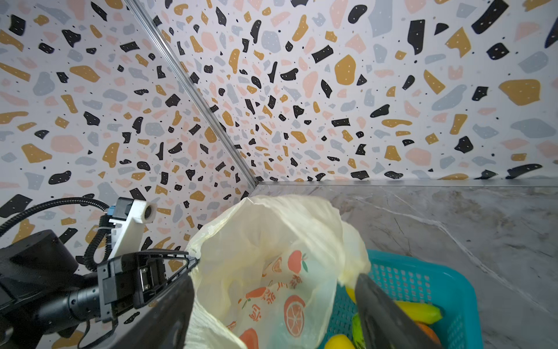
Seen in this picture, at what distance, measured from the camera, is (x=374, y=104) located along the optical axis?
50.5 cm

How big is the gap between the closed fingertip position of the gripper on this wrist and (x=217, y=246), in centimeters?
23.5

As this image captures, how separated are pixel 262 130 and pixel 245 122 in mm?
79

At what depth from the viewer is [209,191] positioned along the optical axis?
0.855 m

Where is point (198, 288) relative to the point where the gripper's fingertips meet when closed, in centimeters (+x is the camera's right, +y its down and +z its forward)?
(-11.0, 10.9, 19.2)

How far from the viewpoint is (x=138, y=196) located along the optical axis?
2.197ft

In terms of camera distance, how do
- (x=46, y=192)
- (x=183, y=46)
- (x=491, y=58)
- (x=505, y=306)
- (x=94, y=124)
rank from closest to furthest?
(x=505, y=306), (x=491, y=58), (x=46, y=192), (x=94, y=124), (x=183, y=46)

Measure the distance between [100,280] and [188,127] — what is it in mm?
650

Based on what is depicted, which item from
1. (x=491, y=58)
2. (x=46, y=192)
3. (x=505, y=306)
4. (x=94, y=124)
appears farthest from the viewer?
(x=94, y=124)

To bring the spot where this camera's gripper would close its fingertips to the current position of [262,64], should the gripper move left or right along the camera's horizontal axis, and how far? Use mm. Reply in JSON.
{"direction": "left", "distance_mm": 37}

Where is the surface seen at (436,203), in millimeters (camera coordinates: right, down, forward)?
(392, 70, 472)

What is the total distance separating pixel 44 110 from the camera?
0.525 m

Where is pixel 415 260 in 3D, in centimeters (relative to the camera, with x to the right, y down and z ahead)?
(22.8, 13.3, 31.6)

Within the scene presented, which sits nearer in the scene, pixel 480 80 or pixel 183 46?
pixel 480 80

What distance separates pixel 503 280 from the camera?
326mm

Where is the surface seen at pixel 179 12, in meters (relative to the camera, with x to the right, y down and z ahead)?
(-0.301, -0.473, 0.614)

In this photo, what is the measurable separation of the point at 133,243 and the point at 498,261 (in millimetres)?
616

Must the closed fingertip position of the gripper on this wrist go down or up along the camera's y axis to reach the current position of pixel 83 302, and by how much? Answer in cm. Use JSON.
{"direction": "down", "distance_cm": 10.1}

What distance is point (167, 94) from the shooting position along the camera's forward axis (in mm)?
740

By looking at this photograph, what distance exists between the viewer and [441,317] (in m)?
0.298

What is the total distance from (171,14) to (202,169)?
511mm

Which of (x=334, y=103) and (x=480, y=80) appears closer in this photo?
(x=480, y=80)

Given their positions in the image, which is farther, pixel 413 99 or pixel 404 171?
pixel 404 171

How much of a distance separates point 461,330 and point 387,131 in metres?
0.414

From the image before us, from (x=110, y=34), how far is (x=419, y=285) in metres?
1.012

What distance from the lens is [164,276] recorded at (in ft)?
0.965

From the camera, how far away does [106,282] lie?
23.6cm
